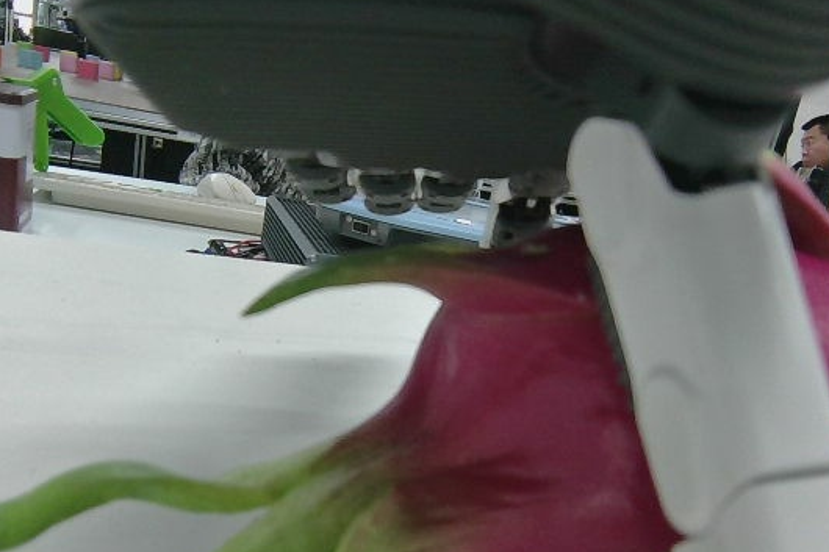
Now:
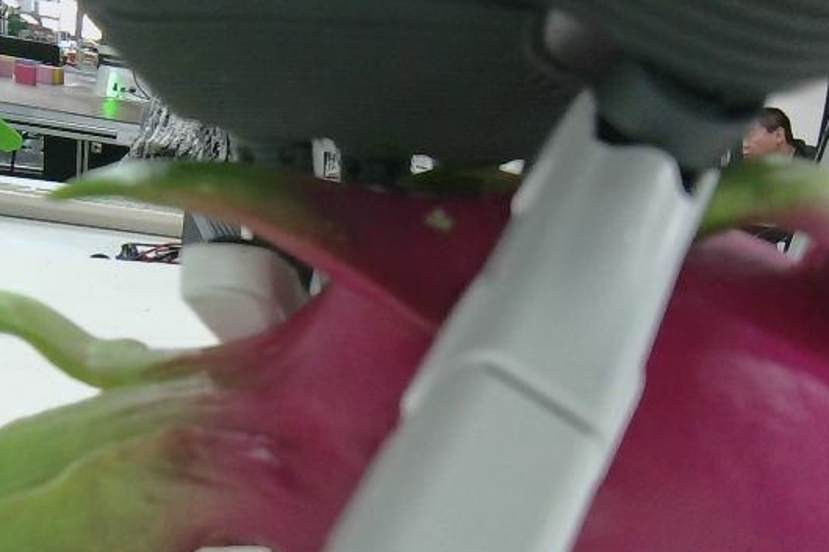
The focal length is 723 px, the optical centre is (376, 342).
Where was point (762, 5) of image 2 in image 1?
on the gripper
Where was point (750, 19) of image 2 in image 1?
on the gripper
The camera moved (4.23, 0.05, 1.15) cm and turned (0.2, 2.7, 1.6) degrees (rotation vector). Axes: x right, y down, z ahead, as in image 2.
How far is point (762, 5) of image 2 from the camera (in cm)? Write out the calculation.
Match in image 1: it moves with the camera, so can't triangulate
Depth ≈ 7.7 cm
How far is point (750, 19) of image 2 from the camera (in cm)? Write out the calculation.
Match in image 1: it moves with the camera, so can't triangulate
Depth ≈ 7.4 cm
